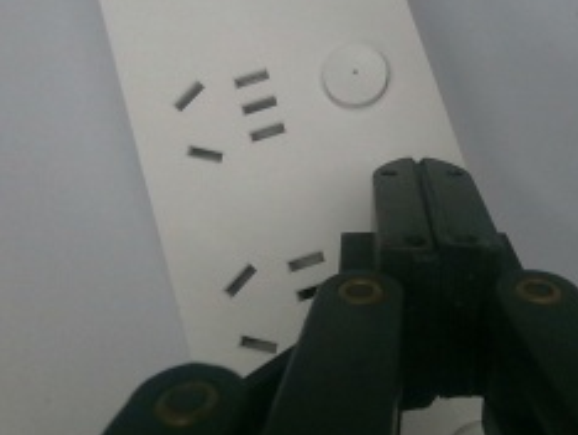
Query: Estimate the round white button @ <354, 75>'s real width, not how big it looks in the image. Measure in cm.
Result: 1.4 cm
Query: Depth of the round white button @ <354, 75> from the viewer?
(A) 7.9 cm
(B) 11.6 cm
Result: (B) 11.6 cm
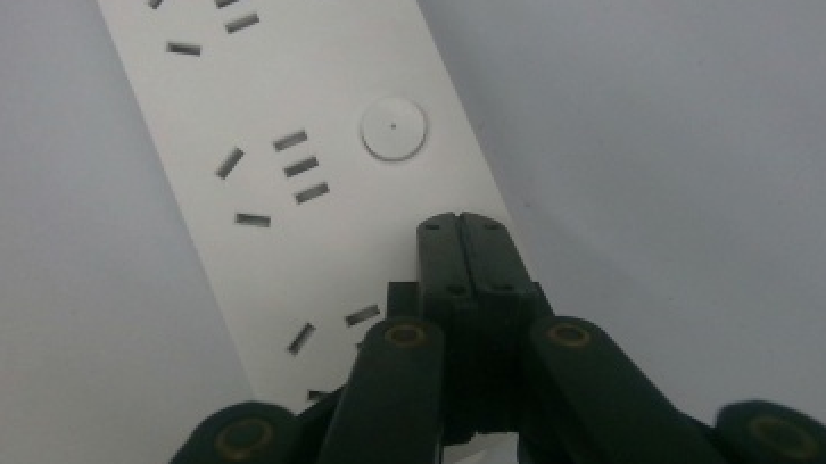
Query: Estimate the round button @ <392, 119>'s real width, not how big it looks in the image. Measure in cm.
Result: 1.3 cm
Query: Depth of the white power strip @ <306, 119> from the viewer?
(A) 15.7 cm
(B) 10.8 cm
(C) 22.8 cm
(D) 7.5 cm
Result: (B) 10.8 cm
